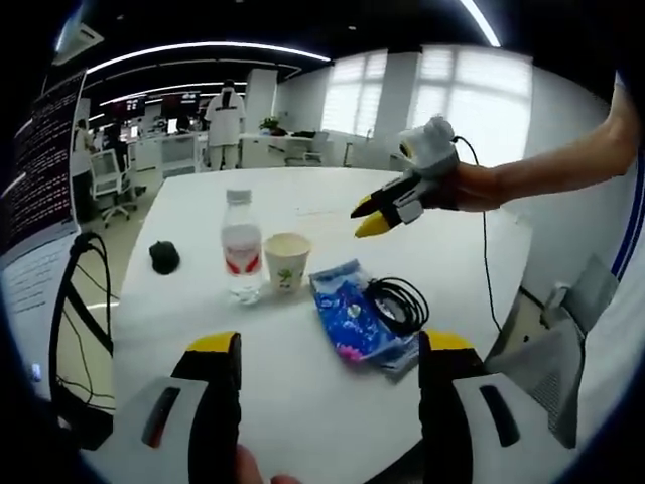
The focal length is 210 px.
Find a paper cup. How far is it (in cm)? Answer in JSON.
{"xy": [286, 261], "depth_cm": 30.4}
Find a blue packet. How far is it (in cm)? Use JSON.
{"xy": [348, 318], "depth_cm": 29.0}
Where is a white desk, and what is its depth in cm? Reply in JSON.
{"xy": [302, 403], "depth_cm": 19.1}
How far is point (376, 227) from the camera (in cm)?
28.9
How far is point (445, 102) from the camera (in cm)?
215.4
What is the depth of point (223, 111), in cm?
206.2
